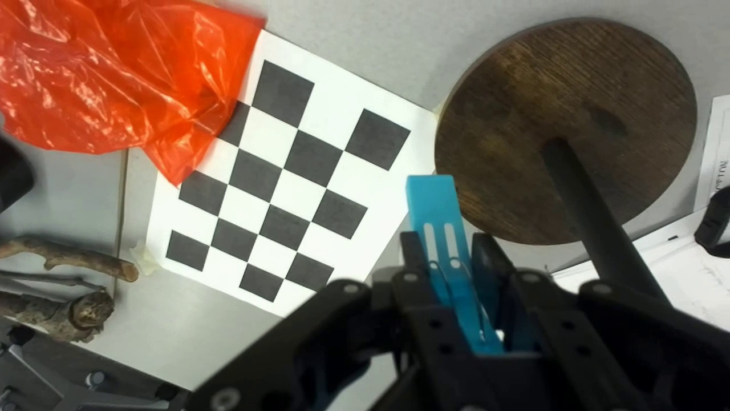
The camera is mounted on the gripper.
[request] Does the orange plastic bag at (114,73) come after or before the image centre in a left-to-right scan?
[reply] Before
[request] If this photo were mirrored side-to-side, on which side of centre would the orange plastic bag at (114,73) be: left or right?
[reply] Right
